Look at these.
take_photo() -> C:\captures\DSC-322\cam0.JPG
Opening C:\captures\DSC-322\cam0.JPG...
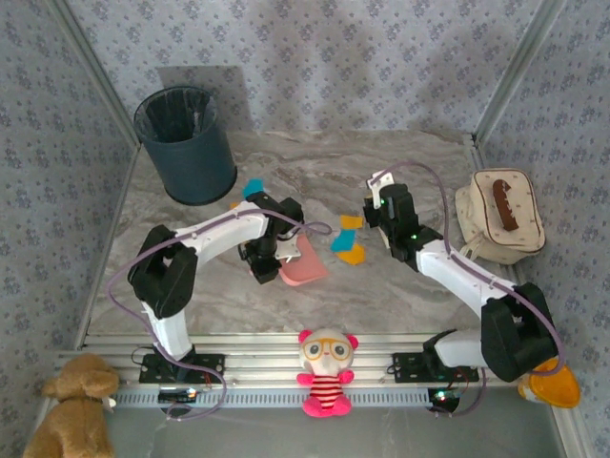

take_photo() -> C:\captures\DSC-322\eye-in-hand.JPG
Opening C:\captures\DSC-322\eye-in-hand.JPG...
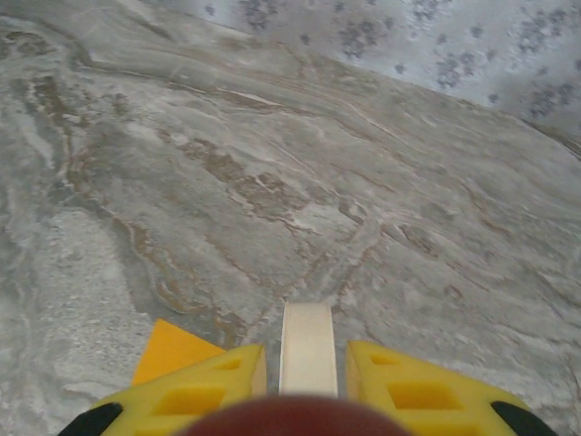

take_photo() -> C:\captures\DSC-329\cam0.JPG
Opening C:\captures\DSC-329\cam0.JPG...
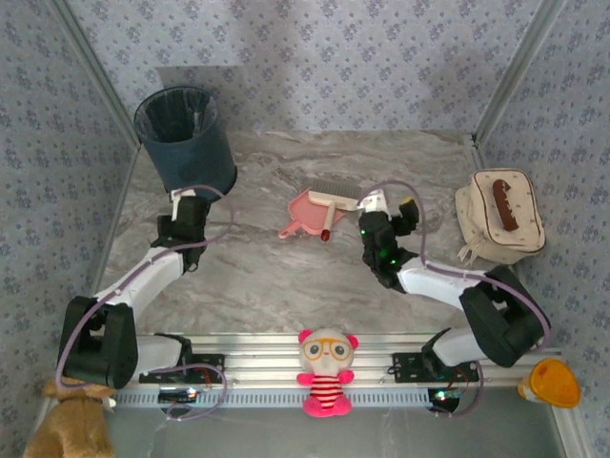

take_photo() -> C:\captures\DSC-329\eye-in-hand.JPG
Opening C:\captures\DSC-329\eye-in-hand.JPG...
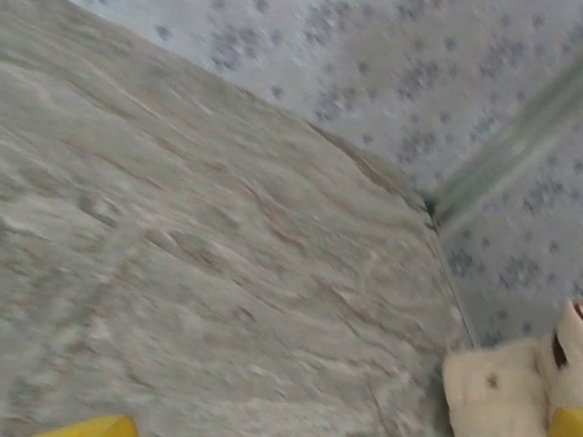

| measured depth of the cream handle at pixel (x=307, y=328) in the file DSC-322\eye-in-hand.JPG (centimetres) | 9.7 |
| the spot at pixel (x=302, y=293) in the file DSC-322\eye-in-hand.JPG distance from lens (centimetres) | 28.4 |
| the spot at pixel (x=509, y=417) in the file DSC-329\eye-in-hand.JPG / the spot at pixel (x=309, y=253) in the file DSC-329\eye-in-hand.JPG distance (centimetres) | 18.0 |
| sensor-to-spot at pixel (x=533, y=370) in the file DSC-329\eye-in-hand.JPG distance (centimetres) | 33.8 |
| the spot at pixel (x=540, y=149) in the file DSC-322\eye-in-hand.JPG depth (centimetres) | 43.0 |
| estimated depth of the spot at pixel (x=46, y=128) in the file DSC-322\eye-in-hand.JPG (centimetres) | 33.0 |
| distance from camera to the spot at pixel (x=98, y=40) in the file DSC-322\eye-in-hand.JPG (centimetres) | 40.6 |
